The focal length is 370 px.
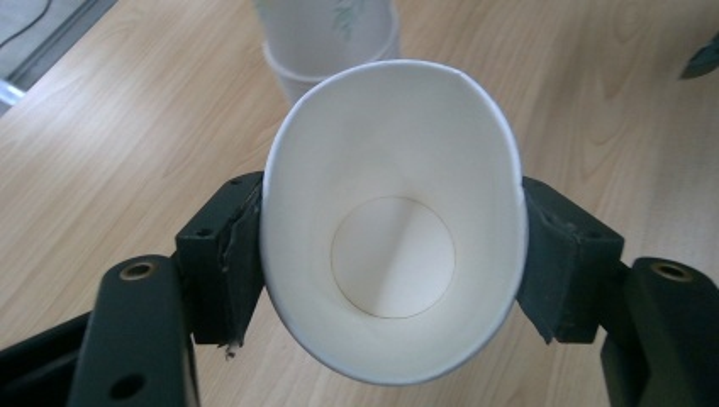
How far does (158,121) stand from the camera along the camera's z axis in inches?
12.70

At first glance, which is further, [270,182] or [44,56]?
[44,56]

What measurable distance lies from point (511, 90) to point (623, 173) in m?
0.10

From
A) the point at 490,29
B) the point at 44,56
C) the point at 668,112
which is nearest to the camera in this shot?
the point at 668,112

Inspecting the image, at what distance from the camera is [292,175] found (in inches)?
4.11

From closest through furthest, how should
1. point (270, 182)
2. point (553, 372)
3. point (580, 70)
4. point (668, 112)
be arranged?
1. point (270, 182)
2. point (553, 372)
3. point (668, 112)
4. point (580, 70)

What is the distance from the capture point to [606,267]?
73 millimetres

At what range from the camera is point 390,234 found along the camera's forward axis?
0.446 feet

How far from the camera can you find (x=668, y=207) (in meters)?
0.23

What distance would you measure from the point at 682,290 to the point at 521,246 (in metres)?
0.03

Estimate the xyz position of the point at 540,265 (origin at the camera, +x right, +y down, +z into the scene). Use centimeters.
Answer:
(4.2, 1.4, 8.5)

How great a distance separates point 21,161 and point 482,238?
0.41 meters

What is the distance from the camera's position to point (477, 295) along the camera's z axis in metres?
0.10

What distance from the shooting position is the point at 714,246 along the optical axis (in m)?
0.21

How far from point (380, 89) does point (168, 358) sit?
8.4 centimetres

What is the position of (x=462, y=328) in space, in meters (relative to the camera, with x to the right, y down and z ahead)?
(0.026, 0.032, 0.093)

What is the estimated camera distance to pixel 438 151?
0.12 meters

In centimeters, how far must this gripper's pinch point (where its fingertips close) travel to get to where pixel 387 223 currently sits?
2.7

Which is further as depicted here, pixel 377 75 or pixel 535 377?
pixel 535 377

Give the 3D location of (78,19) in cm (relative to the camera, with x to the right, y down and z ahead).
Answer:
(-122.7, -80.6, 159.6)

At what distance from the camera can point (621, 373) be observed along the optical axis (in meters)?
0.07

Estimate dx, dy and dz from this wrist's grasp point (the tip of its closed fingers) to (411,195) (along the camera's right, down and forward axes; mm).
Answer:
(10, -5, 27)

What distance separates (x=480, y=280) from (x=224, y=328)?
6.6 cm

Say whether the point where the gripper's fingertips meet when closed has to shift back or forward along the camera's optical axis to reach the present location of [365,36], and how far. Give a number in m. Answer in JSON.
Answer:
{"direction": "forward", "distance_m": 0.058}

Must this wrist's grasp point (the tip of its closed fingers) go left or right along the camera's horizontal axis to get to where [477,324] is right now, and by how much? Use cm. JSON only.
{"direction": "right", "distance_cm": 1.9}

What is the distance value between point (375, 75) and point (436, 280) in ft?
0.23
